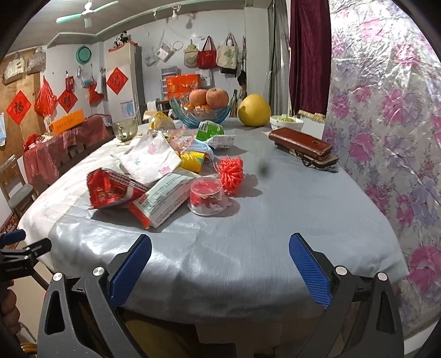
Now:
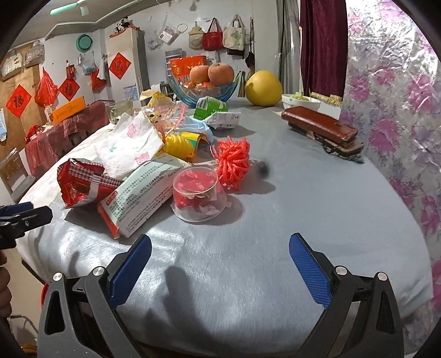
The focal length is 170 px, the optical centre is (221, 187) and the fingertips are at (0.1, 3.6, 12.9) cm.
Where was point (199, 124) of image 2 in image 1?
[202, 145]
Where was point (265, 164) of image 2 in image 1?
[255, 176]
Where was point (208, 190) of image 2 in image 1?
[216, 193]
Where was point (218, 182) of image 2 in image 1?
[222, 188]
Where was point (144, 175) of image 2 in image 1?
[169, 183]
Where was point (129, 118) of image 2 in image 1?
[148, 138]
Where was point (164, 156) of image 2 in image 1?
[180, 170]
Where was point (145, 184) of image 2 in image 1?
[170, 188]
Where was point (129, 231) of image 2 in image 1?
[157, 222]
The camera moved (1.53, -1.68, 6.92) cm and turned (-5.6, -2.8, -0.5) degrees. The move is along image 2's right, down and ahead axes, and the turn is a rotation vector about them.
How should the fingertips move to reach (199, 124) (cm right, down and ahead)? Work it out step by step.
Same point in image 1: (202, 145)
Lens distortion: too large to triangulate
Depth by eye ≈ 27.3 cm
Right of the camera ≈ -3.8 cm
Down from the camera ≈ -10.7 cm
Offset = (right, down, depth) - fingertips = (-3.8, -10.7, 27.3) - (0.1, 3.6, 12.9) = (-3.9, -14.3, 14.4) cm
Is that point where the fingertips would close? no
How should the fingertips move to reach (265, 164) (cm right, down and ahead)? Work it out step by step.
Same point in image 1: (255, 176)
Lens distortion: small
With the camera's turn undone = (255, 176) rotated by (5.6, 2.8, 0.5) degrees = (264, 159)
Parallax in y = 159 - 164 = -5 px, too small to triangulate
Depth by eye ≈ 22.5 cm
Right of the camera ≈ 5.9 cm
Down from the camera ≈ -3.2 cm
Offset = (right, down, depth) - fingertips = (5.9, -3.2, 22.5) - (0.1, 3.6, 12.9) = (5.8, -6.8, 9.6) cm
Is that point where the fingertips would close? no
